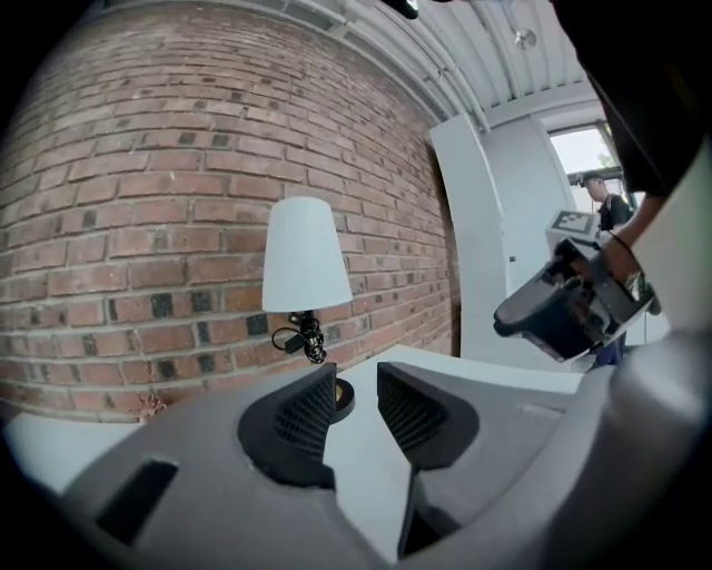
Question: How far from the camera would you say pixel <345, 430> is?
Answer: Around 229 millimeters.

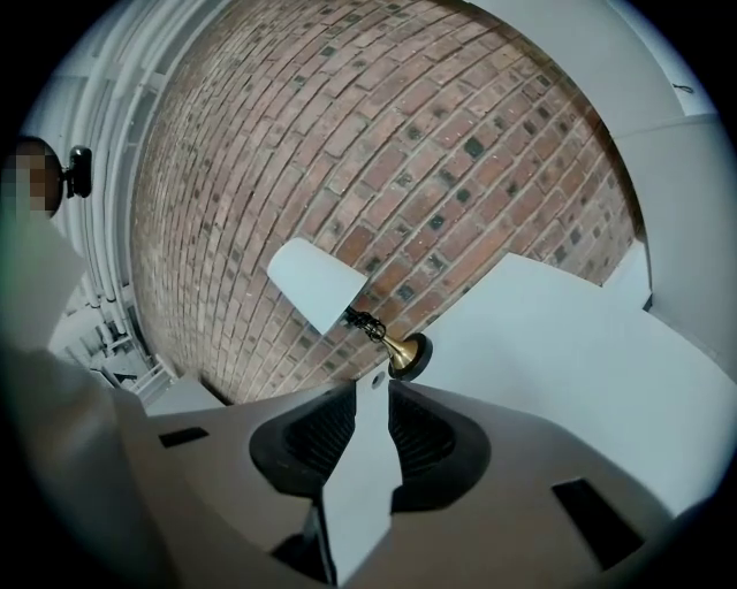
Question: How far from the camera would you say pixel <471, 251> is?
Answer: Around 371 millimeters.

